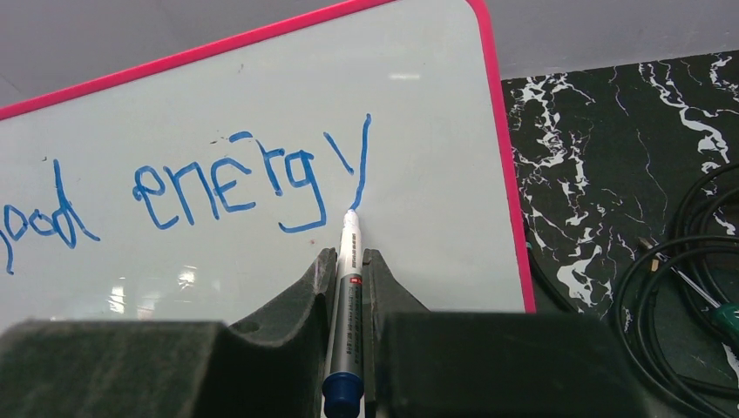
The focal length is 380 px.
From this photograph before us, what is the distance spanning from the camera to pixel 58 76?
668 millimetres

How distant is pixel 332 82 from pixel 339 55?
0.51 inches

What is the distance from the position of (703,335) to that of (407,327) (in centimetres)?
34.6

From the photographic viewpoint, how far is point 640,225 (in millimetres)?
333

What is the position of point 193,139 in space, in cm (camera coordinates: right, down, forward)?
(-9.4, -3.9, 19.9)

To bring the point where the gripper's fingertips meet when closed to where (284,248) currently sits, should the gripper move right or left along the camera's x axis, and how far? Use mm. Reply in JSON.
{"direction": "left", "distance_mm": 40}

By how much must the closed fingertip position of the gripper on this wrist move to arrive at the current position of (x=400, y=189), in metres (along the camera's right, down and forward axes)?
(0.023, -0.030, 0.044)

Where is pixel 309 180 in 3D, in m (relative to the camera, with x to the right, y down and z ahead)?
(-0.032, -0.017, 0.198)

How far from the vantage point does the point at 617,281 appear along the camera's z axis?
310mm

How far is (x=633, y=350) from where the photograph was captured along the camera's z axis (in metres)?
0.275

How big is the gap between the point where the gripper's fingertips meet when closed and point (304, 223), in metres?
0.064

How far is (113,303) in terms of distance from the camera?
0.235 m

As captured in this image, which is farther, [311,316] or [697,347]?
[697,347]

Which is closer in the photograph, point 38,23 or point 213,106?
point 213,106

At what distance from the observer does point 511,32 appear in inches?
18.12

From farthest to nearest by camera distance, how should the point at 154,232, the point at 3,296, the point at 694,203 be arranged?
the point at 694,203 > the point at 3,296 > the point at 154,232

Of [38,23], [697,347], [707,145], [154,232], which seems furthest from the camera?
[38,23]

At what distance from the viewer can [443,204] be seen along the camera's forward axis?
7.55 inches

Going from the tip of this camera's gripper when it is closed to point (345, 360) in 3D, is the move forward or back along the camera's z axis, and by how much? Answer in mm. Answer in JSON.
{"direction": "back", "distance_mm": 58}

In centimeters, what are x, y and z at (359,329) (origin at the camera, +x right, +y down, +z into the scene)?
(-0.3, 3.2, 10.4)

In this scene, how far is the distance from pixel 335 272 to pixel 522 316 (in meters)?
0.098

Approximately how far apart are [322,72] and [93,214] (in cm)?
15.8

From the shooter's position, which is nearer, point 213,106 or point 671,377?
point 213,106

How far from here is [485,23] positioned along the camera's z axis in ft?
0.557

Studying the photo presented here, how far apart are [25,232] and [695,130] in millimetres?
562

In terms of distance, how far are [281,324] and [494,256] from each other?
147 mm

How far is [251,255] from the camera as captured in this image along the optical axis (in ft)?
0.708
